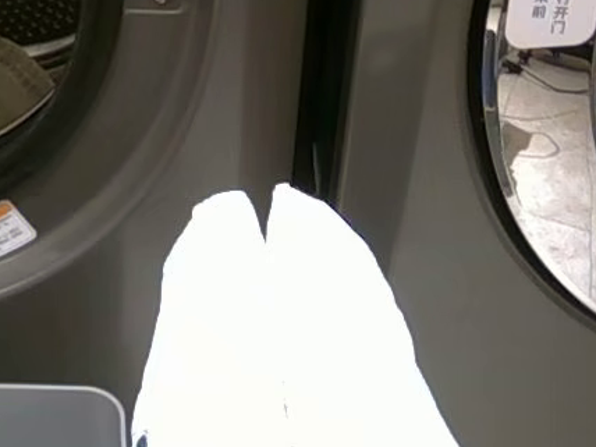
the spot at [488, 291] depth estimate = 71cm
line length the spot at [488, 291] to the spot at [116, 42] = 34cm
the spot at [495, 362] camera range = 75cm
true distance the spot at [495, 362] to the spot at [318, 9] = 32cm
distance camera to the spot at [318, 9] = 64cm
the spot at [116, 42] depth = 65cm
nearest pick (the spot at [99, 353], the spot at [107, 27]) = The spot at [107, 27]
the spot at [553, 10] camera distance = 58cm
